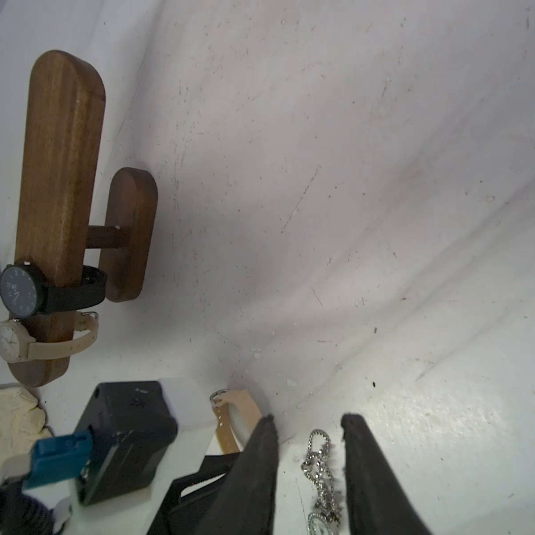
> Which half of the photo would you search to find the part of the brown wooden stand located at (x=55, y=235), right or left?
left
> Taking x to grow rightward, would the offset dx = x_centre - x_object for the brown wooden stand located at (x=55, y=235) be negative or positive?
positive
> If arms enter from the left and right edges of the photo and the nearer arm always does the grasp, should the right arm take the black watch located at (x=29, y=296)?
no
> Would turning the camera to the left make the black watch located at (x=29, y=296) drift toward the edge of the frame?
no
